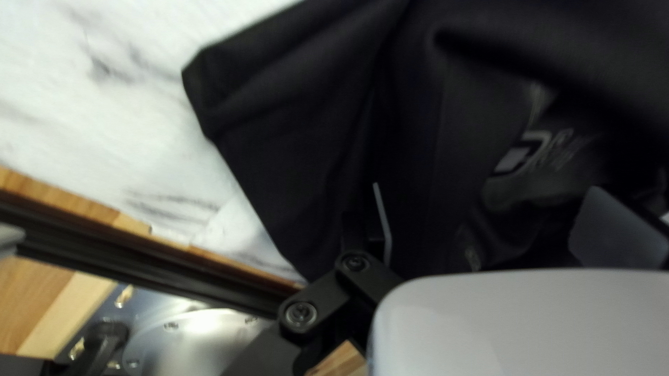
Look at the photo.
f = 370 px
Which is further off, the point at 107,330 or the point at 111,68? Answer in a sentence.
The point at 107,330, it's more distant.
the point at 633,336 vs the point at 72,185, which is further away
Tell me briefly.
Looks like the point at 72,185.
If I drew a straight line from the point at 152,353 to the point at 633,336, how long would it be? I need it in meters. Tell me briefly.
Estimated: 0.27 m.
What is the distance between the camera and the point at 564,352? I need it in meters. Tell me briefly.
Approximately 0.06 m.
depth check: the point at 152,353 beyond the point at 356,31?
yes
